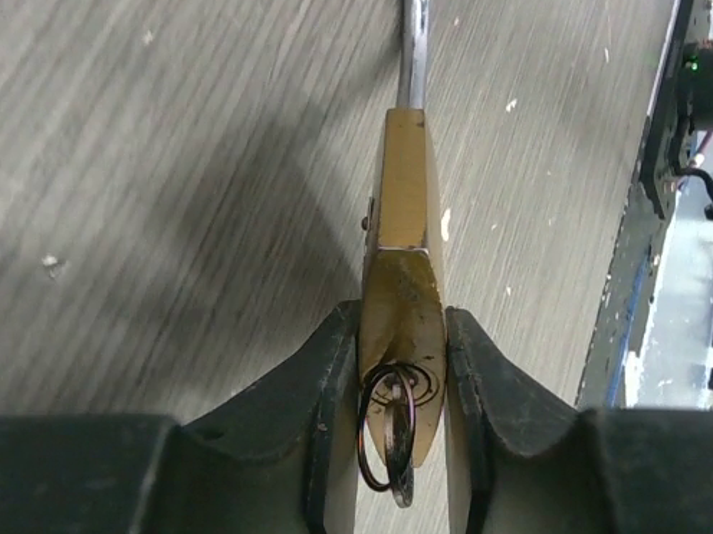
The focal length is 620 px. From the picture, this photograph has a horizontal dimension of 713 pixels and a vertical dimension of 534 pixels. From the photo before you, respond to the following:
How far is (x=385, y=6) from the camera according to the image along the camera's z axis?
17.2 centimetres

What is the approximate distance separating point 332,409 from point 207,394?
2.24 inches

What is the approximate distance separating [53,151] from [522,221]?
0.197 meters

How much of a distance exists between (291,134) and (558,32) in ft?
0.579

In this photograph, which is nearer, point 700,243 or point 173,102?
point 173,102

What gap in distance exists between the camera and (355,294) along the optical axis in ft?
0.583

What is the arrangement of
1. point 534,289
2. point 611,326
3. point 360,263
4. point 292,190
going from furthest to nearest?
point 611,326 > point 534,289 > point 360,263 > point 292,190

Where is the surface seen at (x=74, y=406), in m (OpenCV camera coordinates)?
(-0.051, 0.025, 0.118)

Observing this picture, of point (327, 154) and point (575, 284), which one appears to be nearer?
point (327, 154)

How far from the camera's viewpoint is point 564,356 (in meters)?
0.325

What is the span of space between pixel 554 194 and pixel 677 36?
24.4cm

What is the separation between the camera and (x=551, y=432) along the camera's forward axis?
7.2cm

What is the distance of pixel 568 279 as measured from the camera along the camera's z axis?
317mm

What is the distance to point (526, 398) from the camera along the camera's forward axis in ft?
0.286

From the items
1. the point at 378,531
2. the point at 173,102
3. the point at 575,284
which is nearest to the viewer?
the point at 173,102

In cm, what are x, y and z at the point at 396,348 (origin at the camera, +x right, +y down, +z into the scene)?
(0.8, 1.5, 11.8)

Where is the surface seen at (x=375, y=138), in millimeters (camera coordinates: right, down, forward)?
(6, -37, 176)

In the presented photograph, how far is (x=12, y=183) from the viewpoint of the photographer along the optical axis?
104mm

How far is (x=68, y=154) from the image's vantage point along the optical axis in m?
0.110

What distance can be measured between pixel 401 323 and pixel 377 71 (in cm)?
8.7

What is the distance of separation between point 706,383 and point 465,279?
26.92 inches

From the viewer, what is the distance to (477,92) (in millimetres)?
218

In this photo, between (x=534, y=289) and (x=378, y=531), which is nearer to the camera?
(x=378, y=531)
